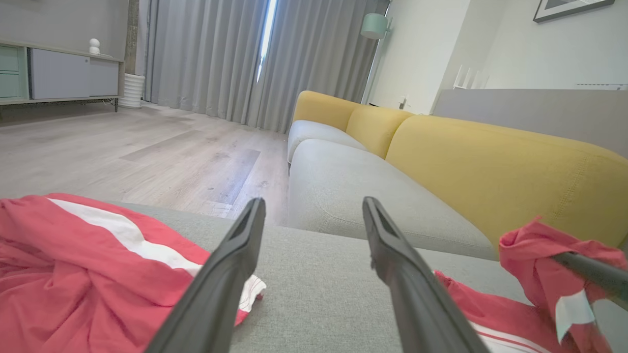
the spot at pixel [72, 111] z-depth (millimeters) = 2023
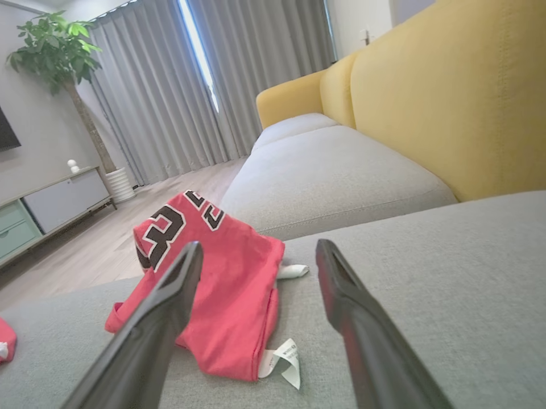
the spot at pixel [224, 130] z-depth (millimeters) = 3612
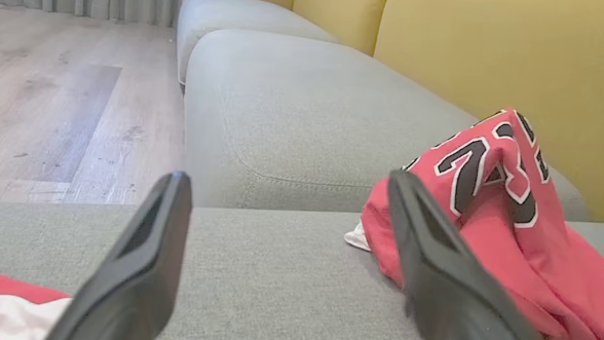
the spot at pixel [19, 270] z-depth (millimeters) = 300
